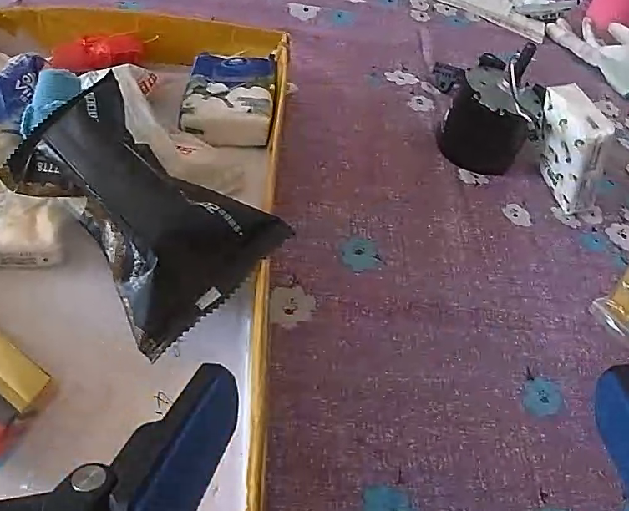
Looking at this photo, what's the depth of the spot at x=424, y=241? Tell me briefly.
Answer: Estimated at 27.7 cm.
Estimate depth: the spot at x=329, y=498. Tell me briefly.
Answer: 18.0 cm.
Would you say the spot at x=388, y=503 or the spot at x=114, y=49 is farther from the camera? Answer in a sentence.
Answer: My answer is the spot at x=114, y=49.
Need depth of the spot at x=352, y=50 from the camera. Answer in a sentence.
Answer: The camera is 39.5 cm from the spot at x=352, y=50.
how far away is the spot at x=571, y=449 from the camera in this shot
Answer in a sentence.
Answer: Its depth is about 20.3 cm.
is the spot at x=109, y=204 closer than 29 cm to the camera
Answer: Yes
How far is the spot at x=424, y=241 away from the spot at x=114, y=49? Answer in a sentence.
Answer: It's about 22.4 cm.
